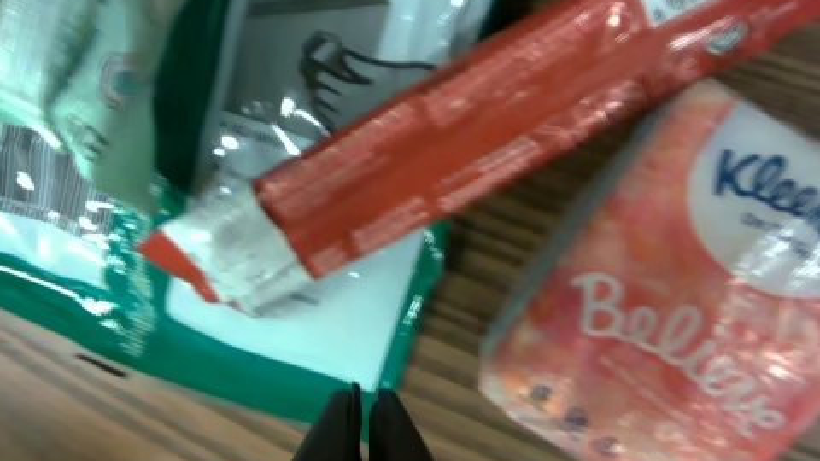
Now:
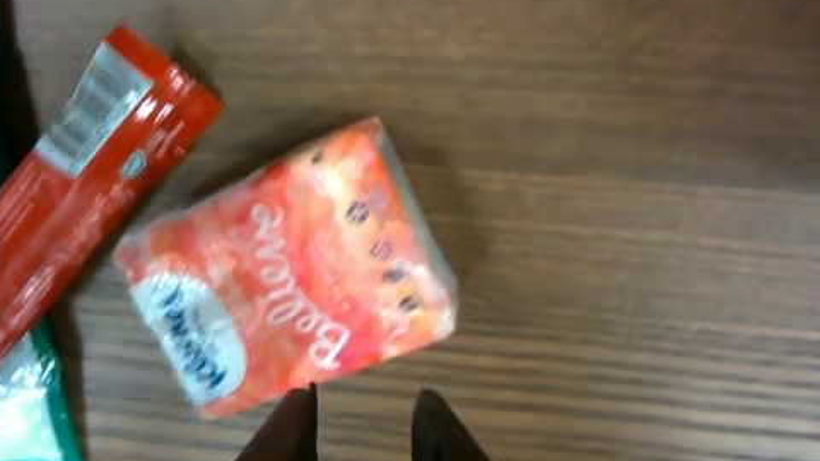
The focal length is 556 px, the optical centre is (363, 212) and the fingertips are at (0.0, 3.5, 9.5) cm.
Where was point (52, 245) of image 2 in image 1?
[555, 112]
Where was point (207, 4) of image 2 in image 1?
out of view
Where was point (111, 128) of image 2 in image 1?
out of view
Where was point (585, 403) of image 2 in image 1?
out of view
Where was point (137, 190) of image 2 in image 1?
[699, 74]
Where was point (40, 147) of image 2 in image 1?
out of view
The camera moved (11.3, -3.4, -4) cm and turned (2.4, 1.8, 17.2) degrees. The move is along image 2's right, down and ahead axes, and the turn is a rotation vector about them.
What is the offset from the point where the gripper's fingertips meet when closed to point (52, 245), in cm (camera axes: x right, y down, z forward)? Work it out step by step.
In image 1: (555, 112)
Lens distortion: small
Without the rotation = (555, 112) rotated by (-2.4, -1.8, -17.2) degrees = (500, 88)
Parallax in x = 500 - 52 = 448 px
Pixels from centre = 500 - 363 = 137 px
Depth = (focal length · move right - pixels from centre · move ahead) / parallax = (556 · 11.3 - 137 · (-4)) / 448 = (6282.8 - (-548)) / 448 = 6830.8 / 448 = 15.2 cm
Right of the camera = (x - centre x) · depth / focal length = (52 - 363) · 15.2 / 556 = -8.5 cm
Down from the camera = (y - centre y) · depth / focal length = (245 - 212) · 15.2 / 556 = 0.9 cm
From the fingertips = (right, down, depth) - fingertips = (-8.5, 0.9, 15.2) - (0.0, 3.5, 9.5) = (-8.5, -2.6, 5.7) cm
Would closing now pinch that exact spot? no
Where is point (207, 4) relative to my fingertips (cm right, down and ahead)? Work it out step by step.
In image 1: out of view, so can't triangulate
Depth by eye ≈ 14.7 cm
Right of the camera = (x - centre x) · depth / focal length = (207 - 363) · 14.7 / 556 = -4.1 cm
Down from the camera = (y - centre y) · depth / focal length = (4 - 212) · 14.7 / 556 = -5.5 cm
From the fingertips = (right, down, depth) - fingertips = (-4.1, -5.5, 14.7) - (0.0, 3.5, 9.5) = (-4.1, -9.0, 5.2) cm
Would closing now pinch that exact spot? no
